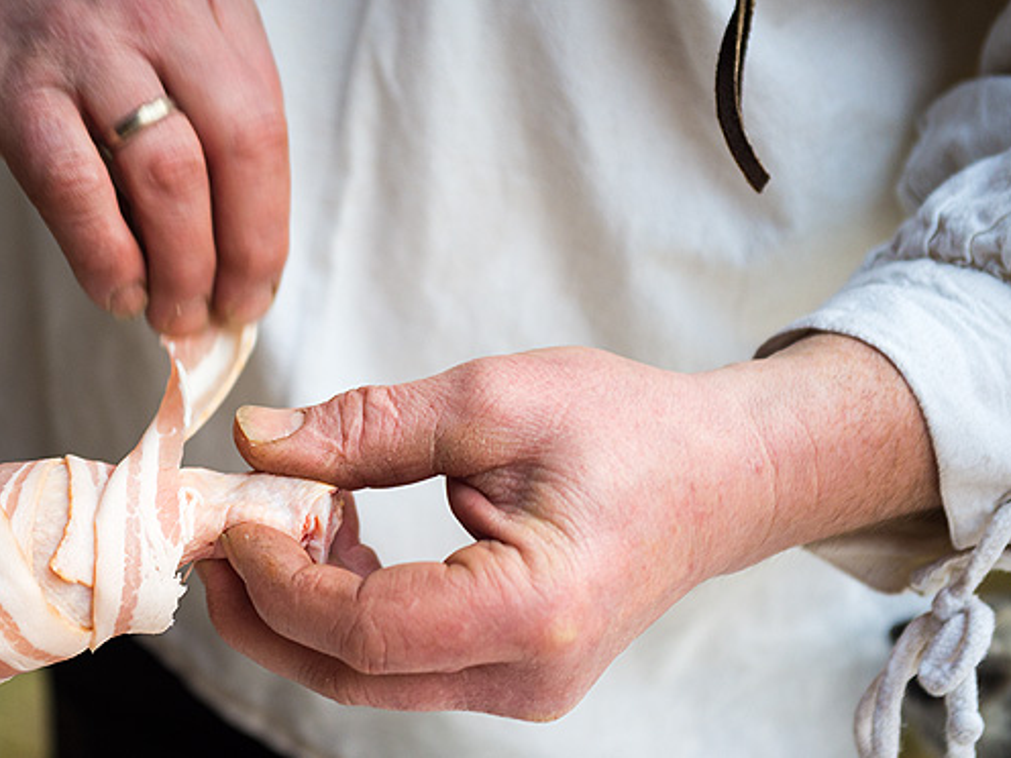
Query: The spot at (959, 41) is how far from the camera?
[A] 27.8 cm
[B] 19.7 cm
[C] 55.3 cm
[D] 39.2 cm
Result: [C]
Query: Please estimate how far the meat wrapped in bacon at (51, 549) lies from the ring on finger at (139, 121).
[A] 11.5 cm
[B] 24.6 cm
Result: [A]
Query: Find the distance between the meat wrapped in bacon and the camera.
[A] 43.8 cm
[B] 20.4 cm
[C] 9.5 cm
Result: [A]
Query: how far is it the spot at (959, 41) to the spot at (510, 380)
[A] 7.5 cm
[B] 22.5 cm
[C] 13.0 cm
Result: [B]
